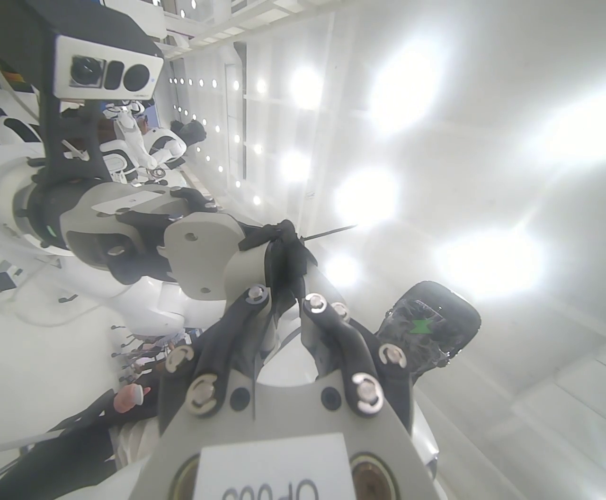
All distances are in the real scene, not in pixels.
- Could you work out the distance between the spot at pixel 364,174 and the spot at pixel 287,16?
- 399.0 cm
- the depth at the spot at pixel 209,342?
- 7.6 cm
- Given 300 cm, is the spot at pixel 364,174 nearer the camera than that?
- No
